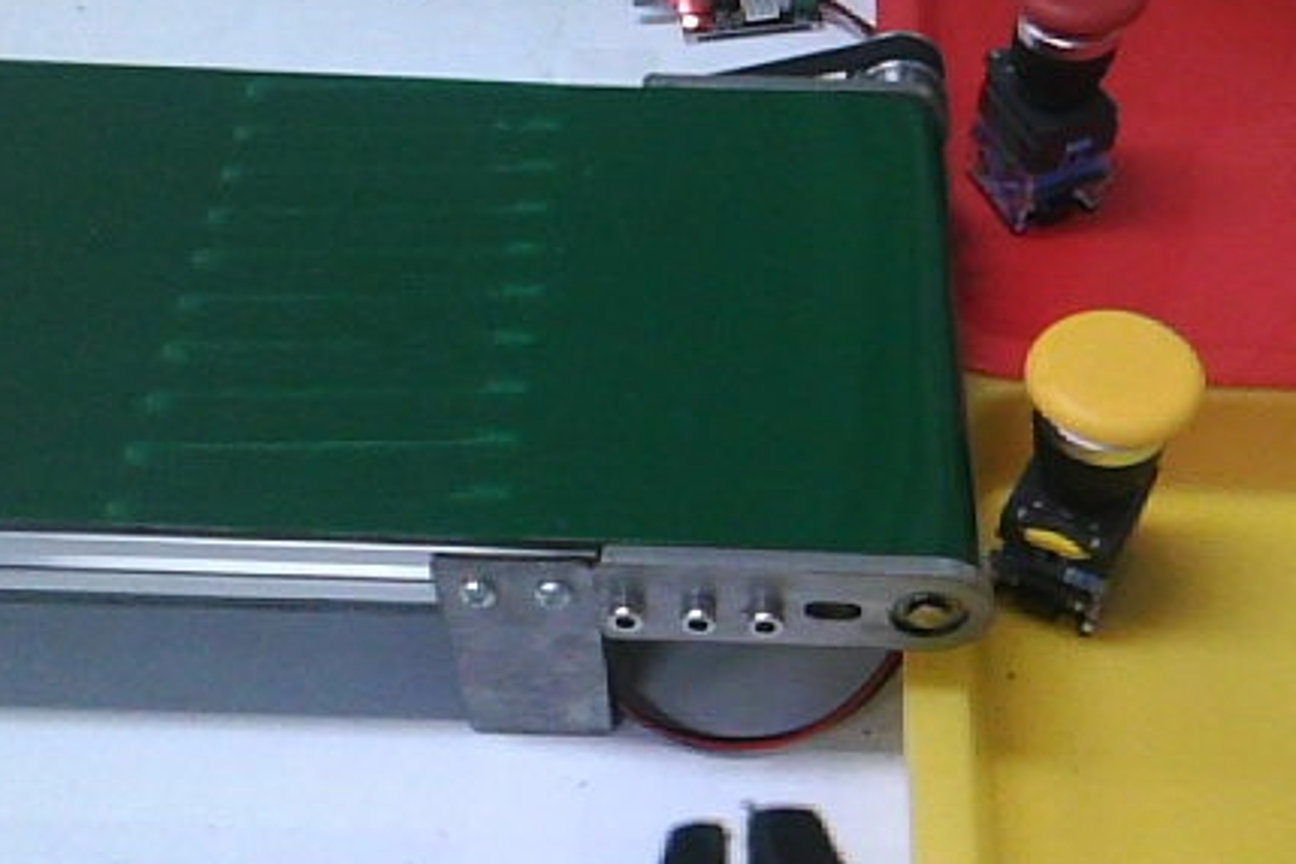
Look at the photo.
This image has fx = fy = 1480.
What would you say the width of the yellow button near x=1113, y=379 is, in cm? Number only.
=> 3.6
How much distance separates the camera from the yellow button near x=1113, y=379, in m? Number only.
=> 0.317
